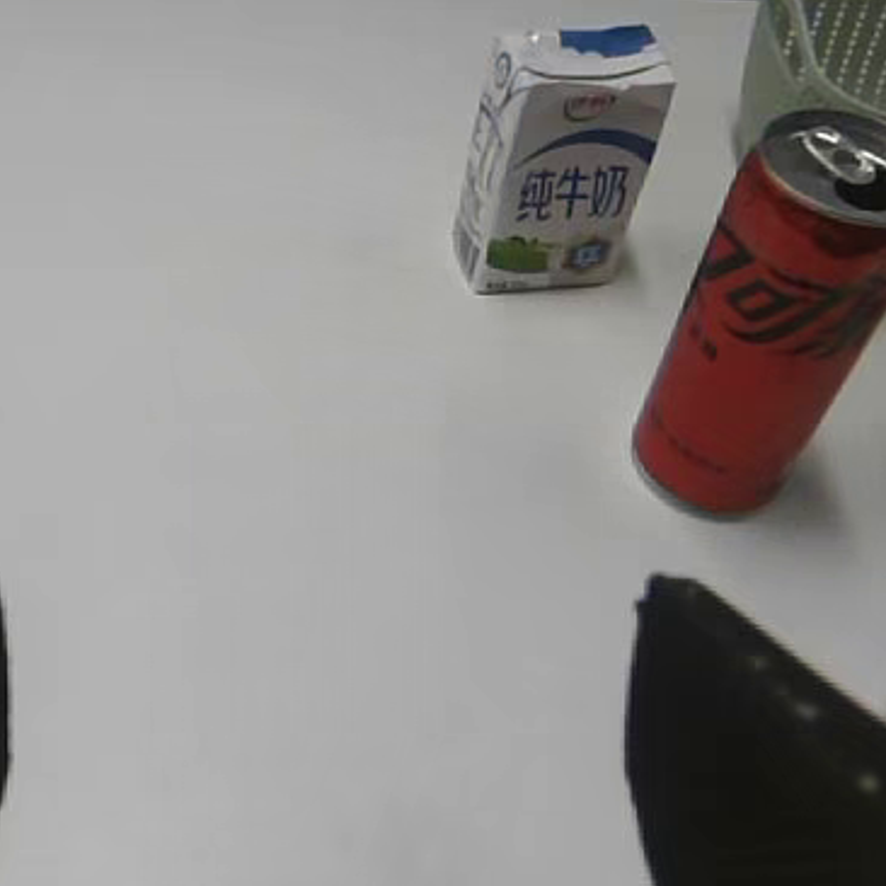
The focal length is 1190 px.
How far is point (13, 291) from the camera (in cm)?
48.3
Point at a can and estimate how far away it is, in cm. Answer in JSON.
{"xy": [778, 318], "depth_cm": 36.0}
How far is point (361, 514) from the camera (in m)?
0.415
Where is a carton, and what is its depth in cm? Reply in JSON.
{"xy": [562, 158], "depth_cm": 45.4}
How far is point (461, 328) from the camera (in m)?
0.483
